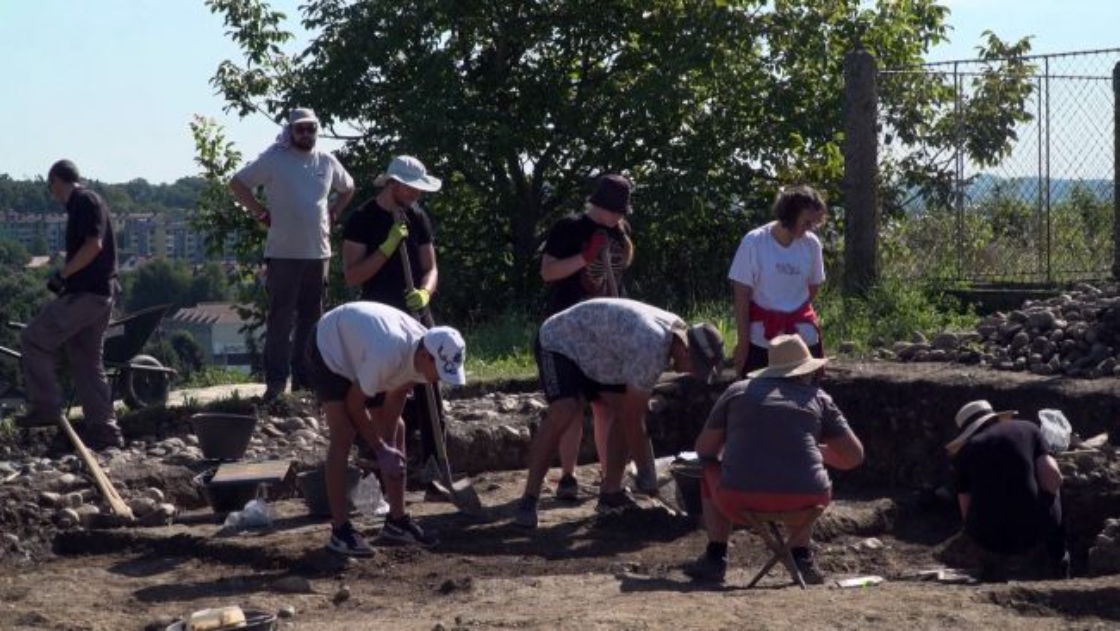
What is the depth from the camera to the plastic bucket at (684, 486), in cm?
1710.6
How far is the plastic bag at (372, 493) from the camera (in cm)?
1728.6
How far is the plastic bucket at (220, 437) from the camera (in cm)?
1929.9
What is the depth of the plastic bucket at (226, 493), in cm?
1765.3
